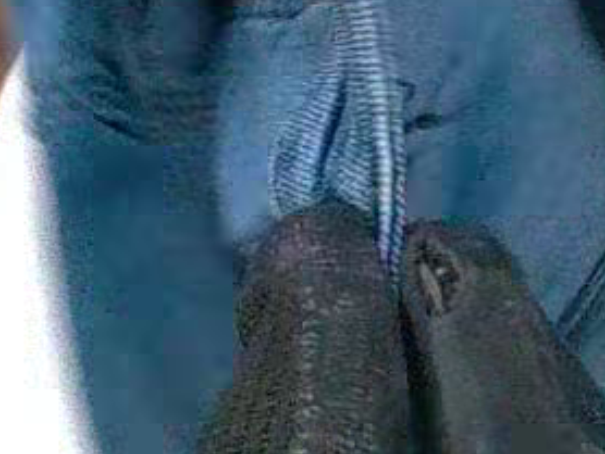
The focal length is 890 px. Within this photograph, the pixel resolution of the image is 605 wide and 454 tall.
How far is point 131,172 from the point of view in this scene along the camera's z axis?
16.0 centimetres

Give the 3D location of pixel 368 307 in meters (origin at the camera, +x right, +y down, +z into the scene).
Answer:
(0.005, 0.006, 0.071)

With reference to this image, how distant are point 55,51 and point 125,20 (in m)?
0.016

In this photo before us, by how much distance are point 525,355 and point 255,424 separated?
2.1cm

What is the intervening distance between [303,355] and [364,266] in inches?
0.56

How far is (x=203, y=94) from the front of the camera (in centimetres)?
16.8

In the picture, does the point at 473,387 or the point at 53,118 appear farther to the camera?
the point at 53,118

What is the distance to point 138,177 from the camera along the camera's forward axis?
0.526ft

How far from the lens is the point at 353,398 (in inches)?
2.45

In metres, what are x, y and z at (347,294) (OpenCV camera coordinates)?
(0.004, 0.005, 0.072)

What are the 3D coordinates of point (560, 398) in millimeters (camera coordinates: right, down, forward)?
(18, 12, 63)

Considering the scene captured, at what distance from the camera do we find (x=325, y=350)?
0.213 ft

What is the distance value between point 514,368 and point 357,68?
0.134 ft

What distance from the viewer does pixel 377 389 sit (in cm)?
6.4

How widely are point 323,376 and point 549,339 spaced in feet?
0.065

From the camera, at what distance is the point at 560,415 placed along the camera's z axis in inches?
2.43

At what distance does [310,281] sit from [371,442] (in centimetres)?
1.7

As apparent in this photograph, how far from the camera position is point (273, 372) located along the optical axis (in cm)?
6.5

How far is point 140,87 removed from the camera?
166 mm
